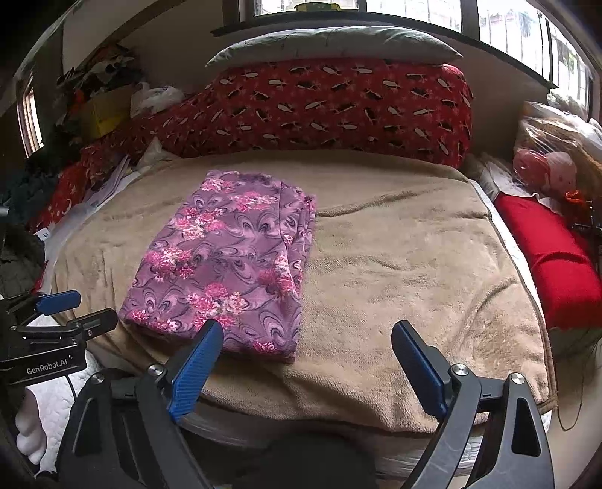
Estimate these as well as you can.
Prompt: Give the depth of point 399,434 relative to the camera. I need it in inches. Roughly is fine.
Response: 6 inches

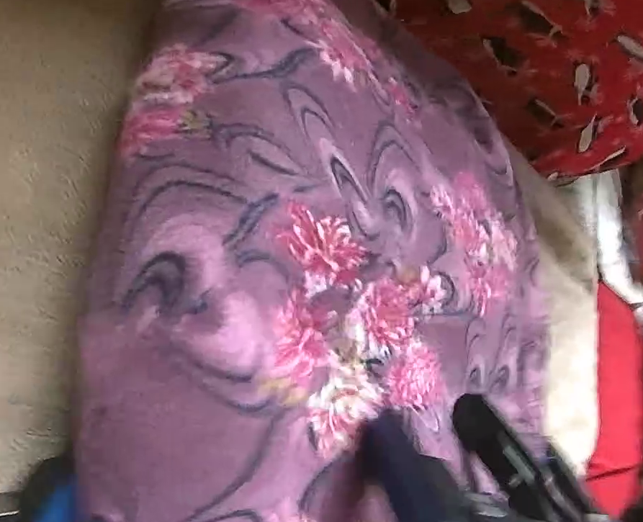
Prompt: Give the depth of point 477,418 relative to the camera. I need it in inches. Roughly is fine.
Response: 5 inches

